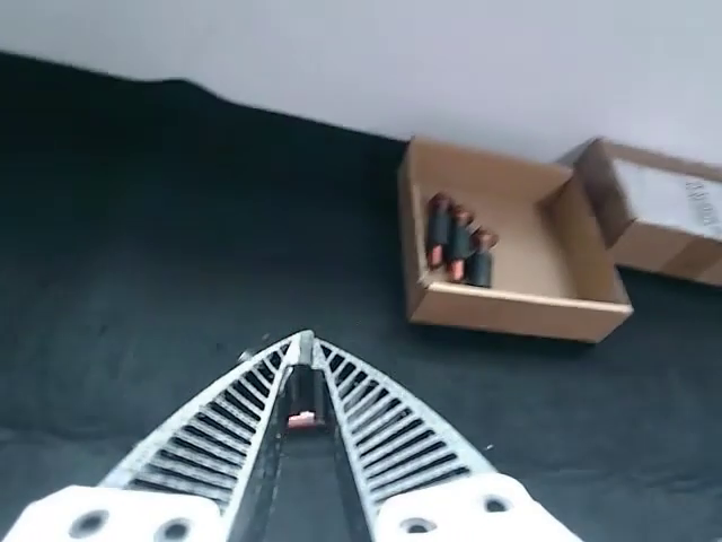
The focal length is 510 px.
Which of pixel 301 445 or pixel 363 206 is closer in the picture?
pixel 301 445

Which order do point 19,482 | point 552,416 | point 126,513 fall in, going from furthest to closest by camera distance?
point 552,416
point 19,482
point 126,513

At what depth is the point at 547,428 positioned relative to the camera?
1.055 ft

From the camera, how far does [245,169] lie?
375 mm

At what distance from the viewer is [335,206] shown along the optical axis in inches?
15.20

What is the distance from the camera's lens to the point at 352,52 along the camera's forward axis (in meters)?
0.40

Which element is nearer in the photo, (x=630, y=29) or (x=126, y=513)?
(x=126, y=513)

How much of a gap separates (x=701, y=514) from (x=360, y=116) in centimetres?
37.7

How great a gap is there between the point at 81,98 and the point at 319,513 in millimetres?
327

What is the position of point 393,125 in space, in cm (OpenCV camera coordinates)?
(3.7, -12.1, 45.6)

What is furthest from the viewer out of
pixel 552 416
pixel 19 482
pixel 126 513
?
pixel 552 416

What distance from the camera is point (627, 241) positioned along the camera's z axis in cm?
41.7

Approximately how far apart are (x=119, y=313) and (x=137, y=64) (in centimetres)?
22.3

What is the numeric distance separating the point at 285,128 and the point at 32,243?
0.680 ft

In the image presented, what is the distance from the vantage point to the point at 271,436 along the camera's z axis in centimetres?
9.9

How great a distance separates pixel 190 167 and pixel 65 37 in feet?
0.47

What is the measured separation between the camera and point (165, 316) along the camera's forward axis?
28.3 cm

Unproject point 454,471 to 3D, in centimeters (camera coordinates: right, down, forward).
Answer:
(1.7, 3.4, 8.3)

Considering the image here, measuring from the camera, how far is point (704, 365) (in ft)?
1.34

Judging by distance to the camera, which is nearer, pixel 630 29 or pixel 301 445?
pixel 301 445

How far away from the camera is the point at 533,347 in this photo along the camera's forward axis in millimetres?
359

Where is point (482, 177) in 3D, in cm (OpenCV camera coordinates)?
(11.1, -7.2, 43.6)

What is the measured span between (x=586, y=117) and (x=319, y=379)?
1.429 ft
